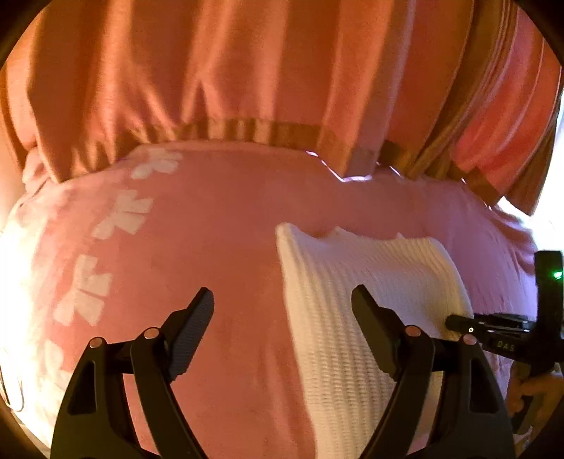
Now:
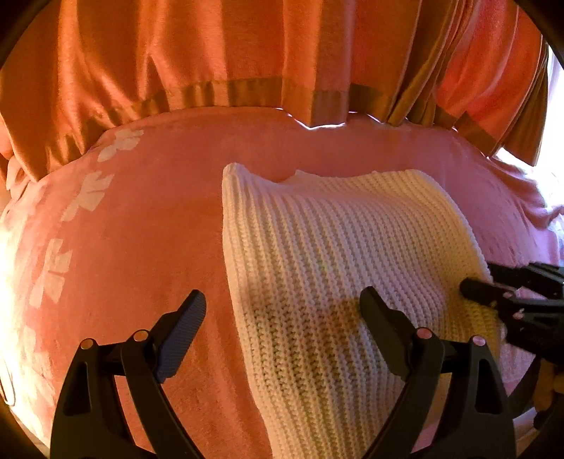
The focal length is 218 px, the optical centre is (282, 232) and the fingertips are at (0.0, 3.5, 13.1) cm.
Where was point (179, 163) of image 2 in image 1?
[226, 200]
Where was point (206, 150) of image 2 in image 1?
[252, 191]
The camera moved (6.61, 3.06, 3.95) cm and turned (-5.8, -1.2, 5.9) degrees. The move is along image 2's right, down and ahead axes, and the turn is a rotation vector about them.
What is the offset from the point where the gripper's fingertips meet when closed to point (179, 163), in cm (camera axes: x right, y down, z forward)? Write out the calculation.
Match in image 1: (226, 200)
Lens distortion: too large to triangulate
Estimated depth ≈ 28.9 cm
Right of the camera ≈ -15.4 cm
Down from the camera ≈ -10.3 cm
From the fingertips = (right, down, depth) - fingertips = (-15.4, -10.3, 28.9) - (0.0, 3.5, 13.1) = (-15.4, -13.8, 15.8) cm
Is that point where the fingertips would close? no
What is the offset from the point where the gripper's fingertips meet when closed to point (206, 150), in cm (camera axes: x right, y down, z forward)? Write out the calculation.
Match in image 1: (252, 191)
Lens distortion: too large to triangulate
Estimated depth ≈ 30.7 cm
Right of the camera ≈ -11.7 cm
Down from the camera ≈ -12.7 cm
From the fingertips = (right, down, depth) - fingertips = (-11.7, -12.7, 30.7) - (0.0, 3.5, 13.1) = (-11.7, -16.2, 17.6) cm
Is that point where the fingertips would close? no
